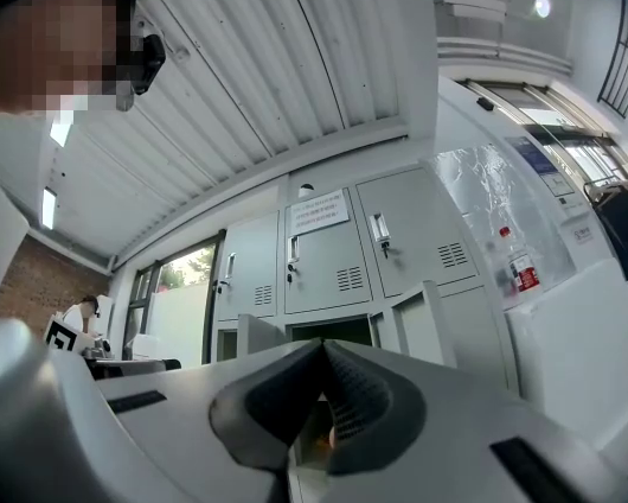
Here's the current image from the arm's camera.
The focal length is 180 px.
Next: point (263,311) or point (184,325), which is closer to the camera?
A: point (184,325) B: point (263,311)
B
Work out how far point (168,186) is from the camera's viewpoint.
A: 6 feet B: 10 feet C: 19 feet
A
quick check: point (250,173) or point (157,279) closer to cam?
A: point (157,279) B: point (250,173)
B
